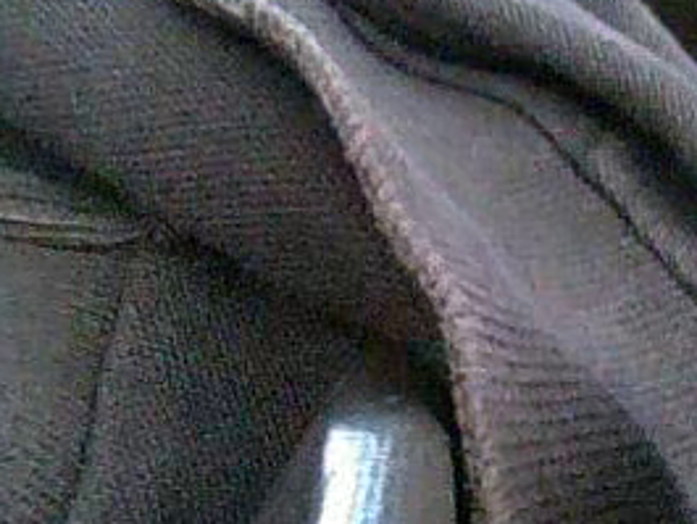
Which is farther from the spot the photo was taken from, the spot at 3,517 or the spot at 498,196? Use a full sentence.
=> In terms of distance to the camera, between the spot at 3,517 and the spot at 498,196 the larger belongs to the spot at 498,196.
Does the spot at 111,335 lie beyond 0.04 m of the camera? Return a boolean.
=> true
Guess how far the spot at 493,40 is from the lens. Use a full sentence.
=> The z-distance from the camera to the spot at 493,40 is 0.135 m.
What's the range from the camera to the spot at 111,180? Use a full sentence.
=> The camera sees the spot at 111,180 at a depth of 0.101 m.
Estimate depth: the spot at 117,77. Use a full sentence.
=> Along the camera's viewing axis, the spot at 117,77 is 0.098 m out.
If I'm looking through this camera, how far away is the spot at 1,109? Use a full sentence.
=> The spot at 1,109 is at a depth of 0.100 m.
Any idea how far the spot at 111,180 is from the spot at 1,109? Use a full sentence.
=> Measured in 3D, the distance from the spot at 111,180 to the spot at 1,109 is 0.012 m.
How far do you reckon the spot at 117,77 is from the spot at 498,196? Use a full sentence.
=> The spot at 117,77 and the spot at 498,196 are 0.043 m apart.
